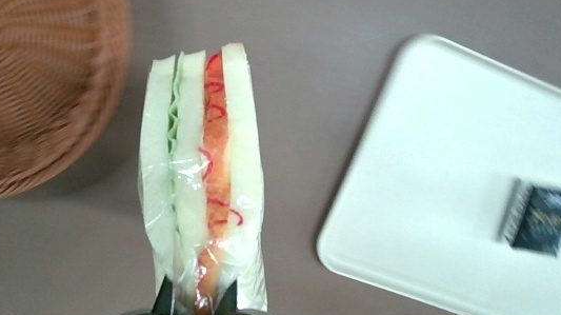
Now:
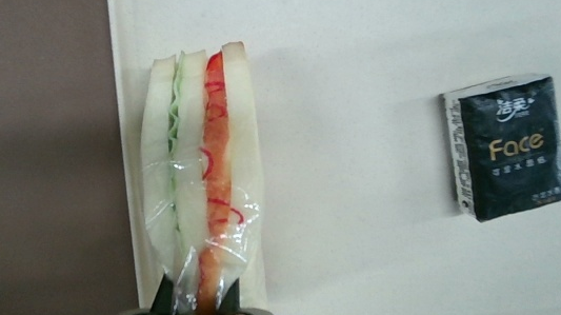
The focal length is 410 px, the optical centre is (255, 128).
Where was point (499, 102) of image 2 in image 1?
[550, 195]
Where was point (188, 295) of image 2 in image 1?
moved
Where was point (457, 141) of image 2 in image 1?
[518, 205]
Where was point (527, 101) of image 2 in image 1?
out of view
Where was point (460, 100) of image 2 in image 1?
[531, 186]
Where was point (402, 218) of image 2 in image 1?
[470, 231]
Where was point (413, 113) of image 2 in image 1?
[502, 180]
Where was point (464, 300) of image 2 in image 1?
[478, 289]
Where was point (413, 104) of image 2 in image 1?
[504, 176]
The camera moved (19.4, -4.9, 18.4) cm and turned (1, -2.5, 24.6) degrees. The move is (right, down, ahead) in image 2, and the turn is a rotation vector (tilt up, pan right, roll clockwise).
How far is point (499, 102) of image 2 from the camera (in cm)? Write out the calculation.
Same point in image 1: (550, 195)
Lens distortion: small
Corrected for the turn = (550, 195) rotated by (-1, 2.5, -24.6) degrees = (580, 67)
Disparity in x = 580 - 499 = 81 px
Pixels from centre = 580 - 255 = 325 px
Depth = (focal length * move right - pixels from centre * move ahead) / disparity = (410 * 19.4 - 325 * 18.4) / 81 = (7954 - 5980) / 81 = 1974 / 81 = 24.4 cm
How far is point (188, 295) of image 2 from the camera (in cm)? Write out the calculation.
Same point in image 1: it moved, so can't triangulate
Depth ~ 13.1 cm
